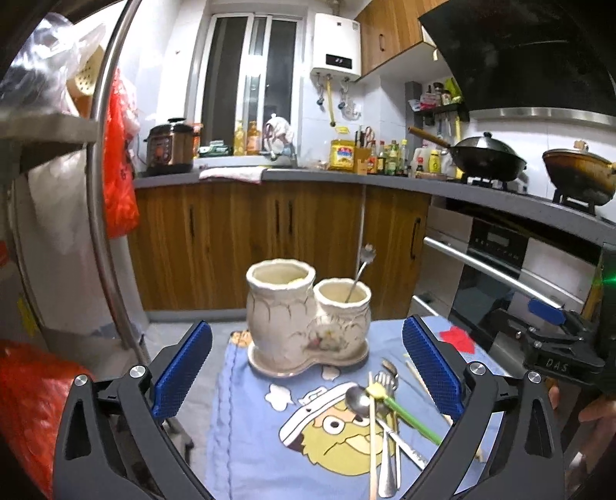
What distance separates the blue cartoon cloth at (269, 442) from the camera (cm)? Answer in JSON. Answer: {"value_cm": 20.4}
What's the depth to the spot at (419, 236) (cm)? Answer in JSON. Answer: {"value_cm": 78.3}
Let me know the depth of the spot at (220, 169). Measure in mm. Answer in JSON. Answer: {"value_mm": 953}
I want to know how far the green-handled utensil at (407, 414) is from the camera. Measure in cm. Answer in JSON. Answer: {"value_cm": 23.1}
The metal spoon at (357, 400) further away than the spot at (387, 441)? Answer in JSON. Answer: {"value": true}
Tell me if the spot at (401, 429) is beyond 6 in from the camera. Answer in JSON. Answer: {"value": true}
